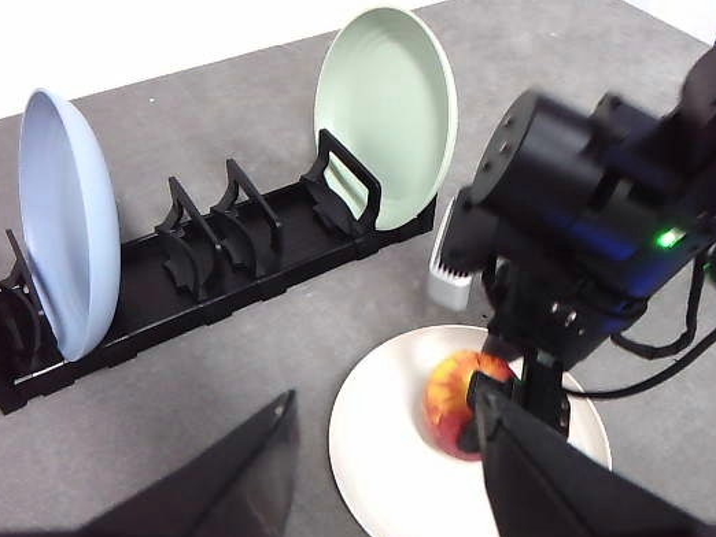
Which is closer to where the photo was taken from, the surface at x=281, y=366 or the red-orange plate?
I can't tell, because I don't see any red-orange plate.
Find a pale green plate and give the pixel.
x=386, y=110
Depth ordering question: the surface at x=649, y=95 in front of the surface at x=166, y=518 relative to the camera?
no
